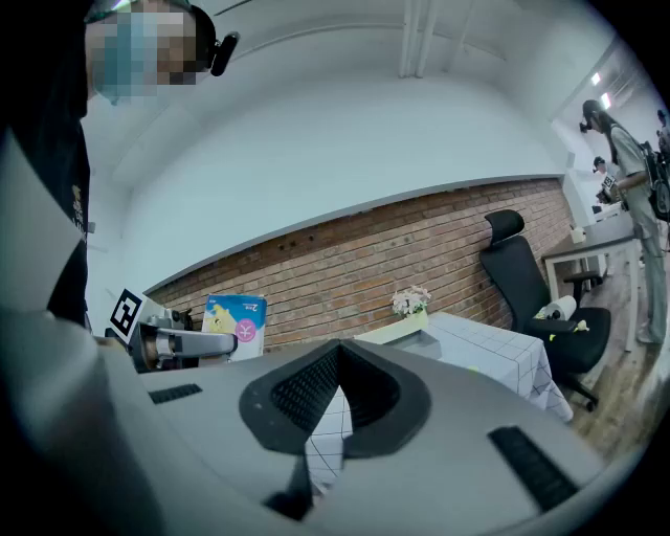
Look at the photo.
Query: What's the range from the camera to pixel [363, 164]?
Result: approx. 81.6cm
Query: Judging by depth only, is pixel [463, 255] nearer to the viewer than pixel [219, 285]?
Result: yes
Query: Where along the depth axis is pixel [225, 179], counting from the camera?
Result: approx. 89.1cm
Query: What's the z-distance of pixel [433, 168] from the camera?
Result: approx. 77.7cm
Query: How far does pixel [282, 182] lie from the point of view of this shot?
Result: approx. 84.5cm
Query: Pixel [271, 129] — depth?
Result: approx. 91.0cm
